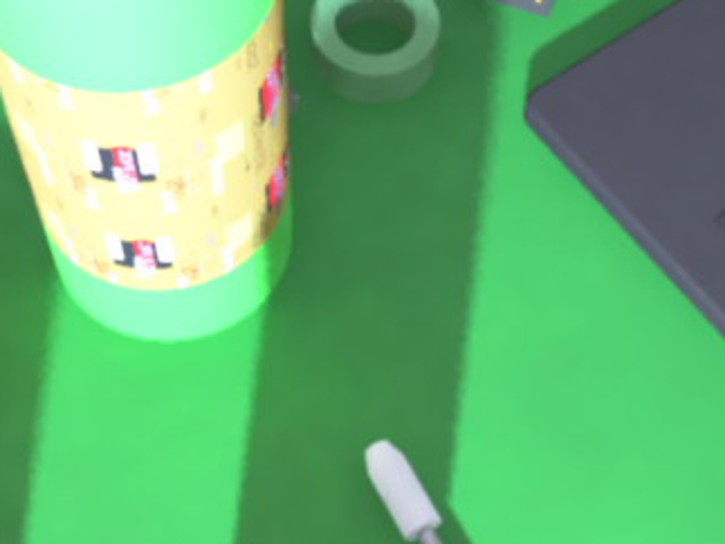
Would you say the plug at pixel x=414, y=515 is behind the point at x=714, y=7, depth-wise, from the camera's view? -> No
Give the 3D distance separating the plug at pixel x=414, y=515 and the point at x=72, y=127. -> 0.174 m
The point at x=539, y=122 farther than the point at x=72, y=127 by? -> 0.153 m
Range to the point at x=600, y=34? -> 0.622 m
